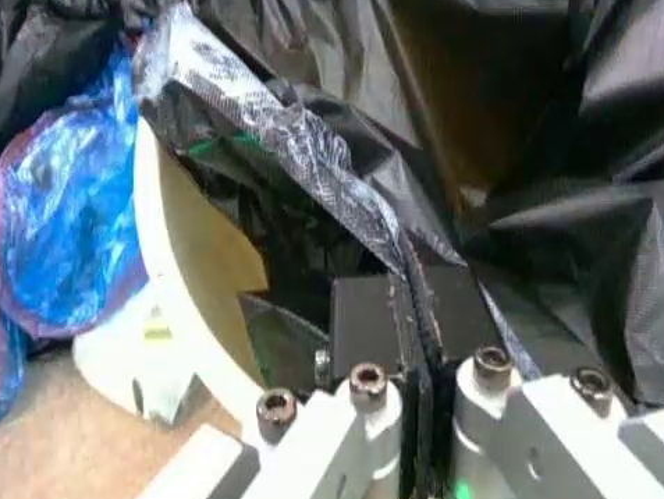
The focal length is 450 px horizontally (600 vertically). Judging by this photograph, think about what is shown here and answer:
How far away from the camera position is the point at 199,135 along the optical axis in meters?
0.151

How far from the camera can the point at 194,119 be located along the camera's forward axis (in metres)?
0.150

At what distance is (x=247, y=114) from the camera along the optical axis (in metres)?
0.145

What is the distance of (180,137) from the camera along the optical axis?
15.5 centimetres

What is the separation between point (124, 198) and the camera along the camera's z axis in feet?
1.836

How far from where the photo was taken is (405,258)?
0.130m

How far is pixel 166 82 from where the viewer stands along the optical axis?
15.1 centimetres

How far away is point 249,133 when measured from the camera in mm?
144
